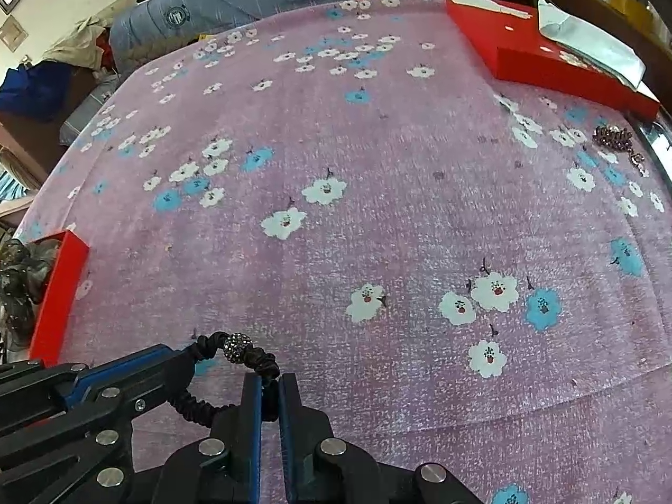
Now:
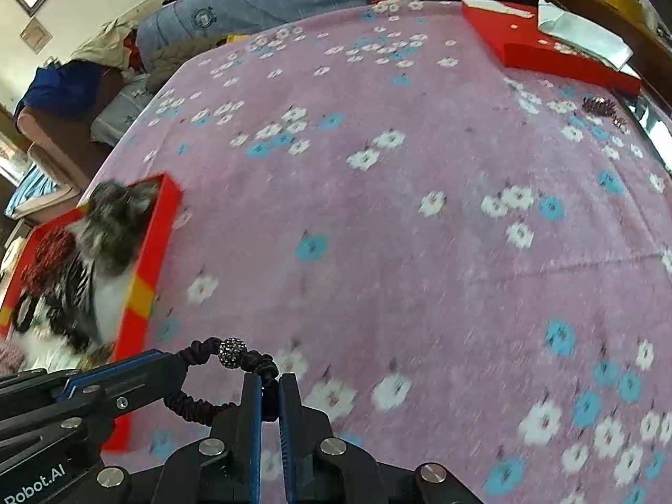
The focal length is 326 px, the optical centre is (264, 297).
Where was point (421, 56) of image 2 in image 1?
[388, 64]
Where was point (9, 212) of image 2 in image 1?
out of view
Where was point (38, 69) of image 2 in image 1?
[9, 71]
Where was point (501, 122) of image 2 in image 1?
[487, 161]
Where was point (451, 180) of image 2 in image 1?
[402, 260]
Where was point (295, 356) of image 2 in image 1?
hidden
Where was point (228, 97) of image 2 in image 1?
[156, 120]
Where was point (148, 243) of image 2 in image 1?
[42, 323]
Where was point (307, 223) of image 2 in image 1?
[200, 318]
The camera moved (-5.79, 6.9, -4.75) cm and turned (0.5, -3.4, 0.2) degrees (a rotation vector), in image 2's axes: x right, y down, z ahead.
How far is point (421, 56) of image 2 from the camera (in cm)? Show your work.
Match in image 1: (388, 64)
Lens distortion: too large to triangulate
Estimated depth ≈ 28.5 cm
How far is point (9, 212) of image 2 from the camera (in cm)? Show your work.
Match in image 1: out of view, so can't triangulate
Estimated depth ≈ 224.2 cm
